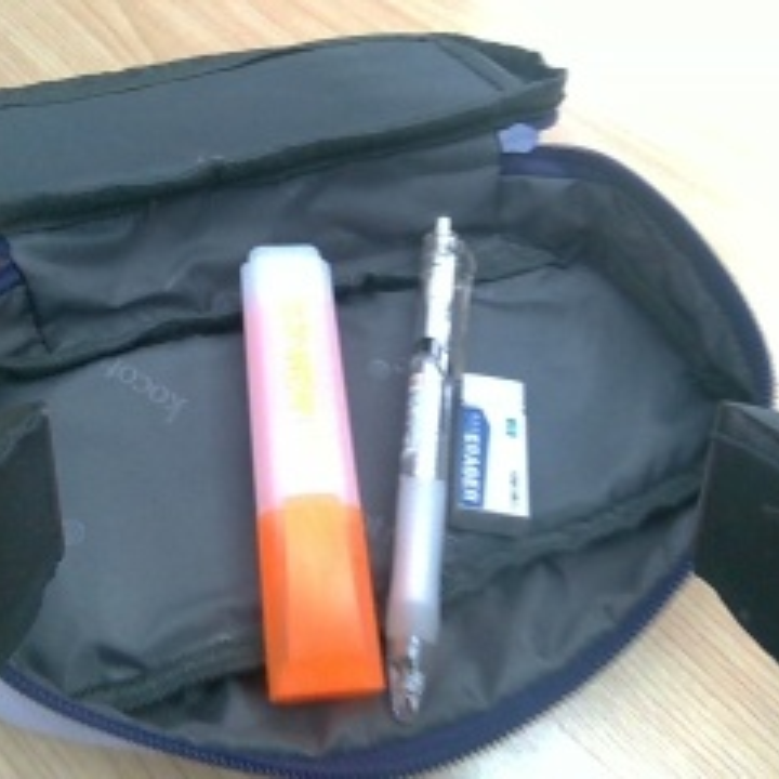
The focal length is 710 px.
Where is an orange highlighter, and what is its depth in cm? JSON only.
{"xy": [306, 488], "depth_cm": 16.3}
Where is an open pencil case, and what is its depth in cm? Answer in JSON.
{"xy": [115, 423], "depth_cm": 18.9}
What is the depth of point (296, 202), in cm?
21.8
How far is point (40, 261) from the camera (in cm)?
19.7
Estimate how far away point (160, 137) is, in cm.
22.5
